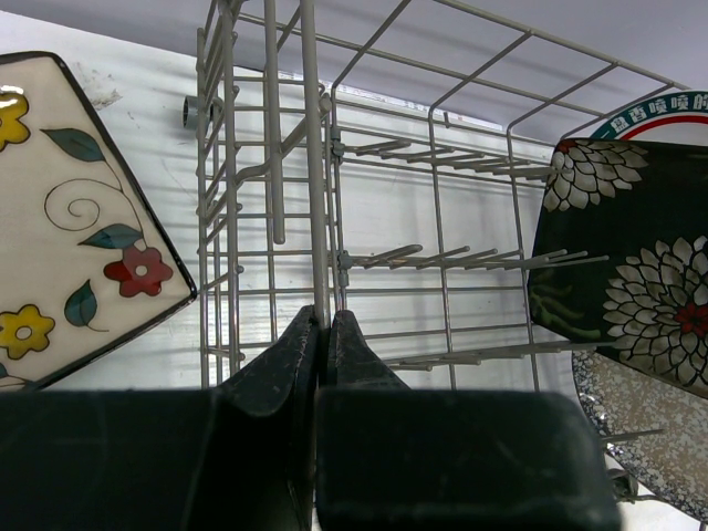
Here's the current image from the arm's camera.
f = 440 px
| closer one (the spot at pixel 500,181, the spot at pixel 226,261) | the spot at pixel 226,261 |
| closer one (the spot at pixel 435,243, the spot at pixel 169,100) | the spot at pixel 169,100 |
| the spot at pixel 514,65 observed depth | 434 mm |
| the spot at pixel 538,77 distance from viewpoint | 457 mm |
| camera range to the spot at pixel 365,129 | 434 mm |
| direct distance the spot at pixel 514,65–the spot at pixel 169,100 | 332 mm |
